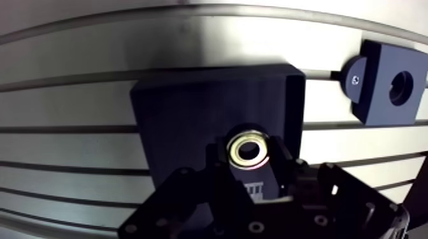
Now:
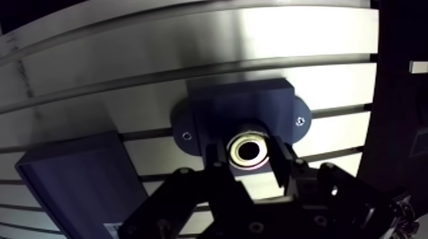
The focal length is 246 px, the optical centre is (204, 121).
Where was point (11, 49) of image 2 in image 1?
out of view
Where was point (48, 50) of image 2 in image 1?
out of view
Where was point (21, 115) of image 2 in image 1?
[151, 25]
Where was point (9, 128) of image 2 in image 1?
[118, 44]
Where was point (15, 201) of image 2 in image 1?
[70, 159]
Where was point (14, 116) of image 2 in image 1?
[138, 25]
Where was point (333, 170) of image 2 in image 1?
on the gripper
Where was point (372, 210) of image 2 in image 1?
on the gripper
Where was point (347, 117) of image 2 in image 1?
out of view
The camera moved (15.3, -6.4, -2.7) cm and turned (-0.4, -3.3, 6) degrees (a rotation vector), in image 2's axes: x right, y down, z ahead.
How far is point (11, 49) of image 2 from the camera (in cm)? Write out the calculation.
In image 1: out of view, so can't triangulate
Depth by eye ≈ 17.0 cm
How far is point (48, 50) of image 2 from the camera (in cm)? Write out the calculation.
In image 1: out of view, so can't triangulate
Depth by eye ≈ 17.4 cm
